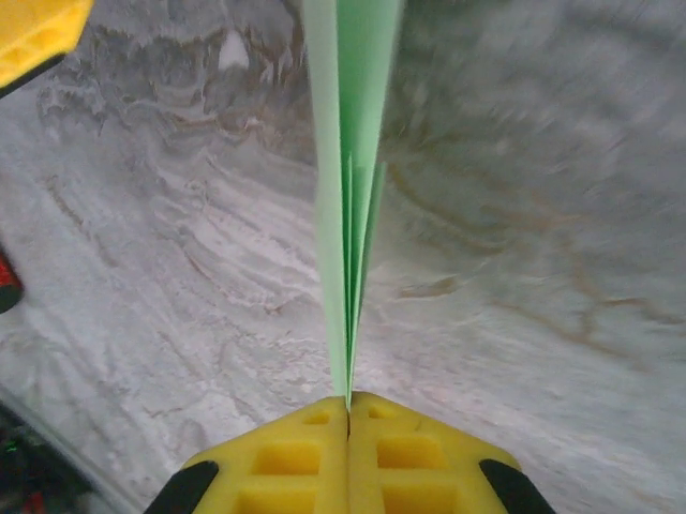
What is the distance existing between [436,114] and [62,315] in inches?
13.23

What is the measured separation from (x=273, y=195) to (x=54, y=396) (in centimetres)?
31.2

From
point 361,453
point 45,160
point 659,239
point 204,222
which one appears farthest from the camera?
point 45,160

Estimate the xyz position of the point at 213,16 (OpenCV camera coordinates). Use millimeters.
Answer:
(-66, -122, 209)

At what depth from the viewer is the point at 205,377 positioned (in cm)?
23.8

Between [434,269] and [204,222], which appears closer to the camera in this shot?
[434,269]

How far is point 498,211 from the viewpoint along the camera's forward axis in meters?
0.14

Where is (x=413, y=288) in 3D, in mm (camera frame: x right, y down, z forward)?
(26, 12, 161)

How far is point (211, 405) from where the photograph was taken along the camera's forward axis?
0.778ft

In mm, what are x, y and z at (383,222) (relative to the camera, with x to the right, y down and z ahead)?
(15, -14, 166)

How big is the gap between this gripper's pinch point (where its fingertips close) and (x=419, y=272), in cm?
7.7

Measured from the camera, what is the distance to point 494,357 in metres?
0.15

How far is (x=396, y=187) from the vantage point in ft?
0.53

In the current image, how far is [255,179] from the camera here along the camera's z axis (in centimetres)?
20.2

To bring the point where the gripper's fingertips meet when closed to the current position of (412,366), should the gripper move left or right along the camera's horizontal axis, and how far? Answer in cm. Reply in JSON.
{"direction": "right", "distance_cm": 2.5}

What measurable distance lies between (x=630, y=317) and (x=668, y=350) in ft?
0.04

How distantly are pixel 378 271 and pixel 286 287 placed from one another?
51 mm

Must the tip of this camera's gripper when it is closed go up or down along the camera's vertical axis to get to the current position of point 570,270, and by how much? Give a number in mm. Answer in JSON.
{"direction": "up", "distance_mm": 31}

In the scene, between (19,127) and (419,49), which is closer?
(419,49)

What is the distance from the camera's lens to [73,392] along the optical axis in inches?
13.28

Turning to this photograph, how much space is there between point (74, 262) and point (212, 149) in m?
0.18

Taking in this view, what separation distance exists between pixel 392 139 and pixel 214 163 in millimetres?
103

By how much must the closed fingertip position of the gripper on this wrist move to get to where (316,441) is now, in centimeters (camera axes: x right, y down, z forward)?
(-0.6, -0.4, -2.3)

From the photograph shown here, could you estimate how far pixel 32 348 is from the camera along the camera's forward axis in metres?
0.38

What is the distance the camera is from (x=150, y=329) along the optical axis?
0.870ft

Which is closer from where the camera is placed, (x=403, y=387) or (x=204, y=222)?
(x=403, y=387)

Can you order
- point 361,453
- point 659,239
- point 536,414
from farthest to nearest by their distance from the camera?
point 536,414 > point 659,239 > point 361,453
